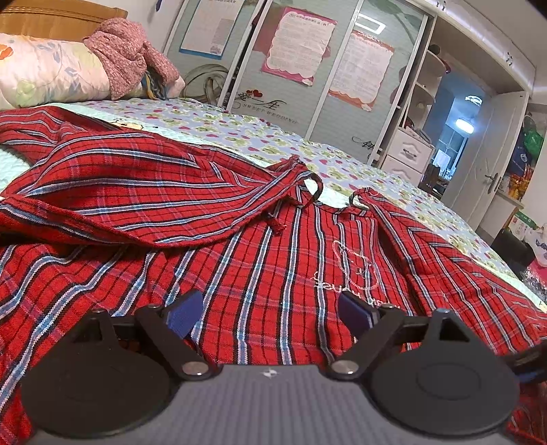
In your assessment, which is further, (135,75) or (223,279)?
(135,75)

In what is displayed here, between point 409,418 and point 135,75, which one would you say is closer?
point 409,418

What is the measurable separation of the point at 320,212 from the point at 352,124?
68.26 inches

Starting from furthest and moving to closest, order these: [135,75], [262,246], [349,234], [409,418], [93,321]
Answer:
[135,75] > [349,234] > [262,246] > [93,321] > [409,418]

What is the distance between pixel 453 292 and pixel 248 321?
0.24 meters

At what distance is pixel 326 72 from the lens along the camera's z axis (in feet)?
5.18

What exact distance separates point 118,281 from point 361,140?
198.7 centimetres

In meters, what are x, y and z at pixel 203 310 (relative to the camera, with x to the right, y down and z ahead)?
(-0.037, 0.043, 0.134)

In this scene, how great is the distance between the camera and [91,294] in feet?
0.34

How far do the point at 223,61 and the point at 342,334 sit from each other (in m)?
2.07

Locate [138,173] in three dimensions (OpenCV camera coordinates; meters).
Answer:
(-0.109, -0.050, 0.189)

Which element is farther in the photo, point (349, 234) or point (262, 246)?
point (349, 234)

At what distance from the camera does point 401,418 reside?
3.9 centimetres

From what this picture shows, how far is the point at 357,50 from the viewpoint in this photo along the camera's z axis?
146.3 cm

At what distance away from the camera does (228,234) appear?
0.630 feet

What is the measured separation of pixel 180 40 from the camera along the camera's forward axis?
1.56 m

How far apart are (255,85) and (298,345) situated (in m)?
1.96

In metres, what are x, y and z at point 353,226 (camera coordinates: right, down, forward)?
(0.102, -0.009, 0.297)

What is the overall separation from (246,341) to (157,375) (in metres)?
0.08

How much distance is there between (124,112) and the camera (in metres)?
0.53

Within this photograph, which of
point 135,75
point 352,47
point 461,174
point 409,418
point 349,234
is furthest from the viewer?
point 461,174

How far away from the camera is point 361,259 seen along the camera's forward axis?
0.786 ft

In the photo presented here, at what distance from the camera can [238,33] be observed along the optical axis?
1.50 m
